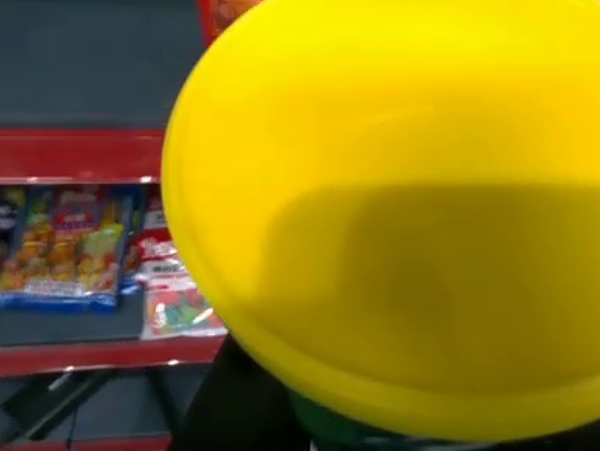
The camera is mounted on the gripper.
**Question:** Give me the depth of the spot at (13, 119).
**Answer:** About 375 millimetres from the camera.

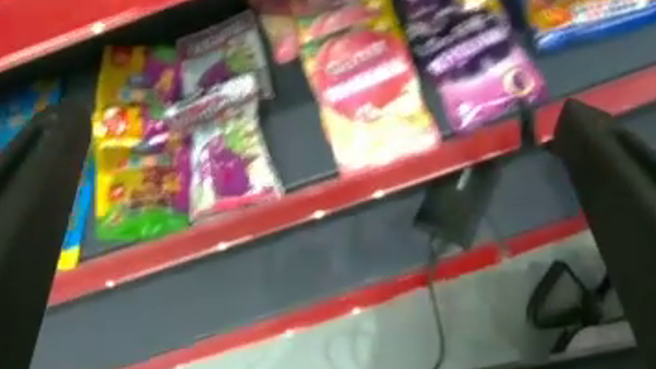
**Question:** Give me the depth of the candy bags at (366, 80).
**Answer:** About 672 millimetres from the camera.

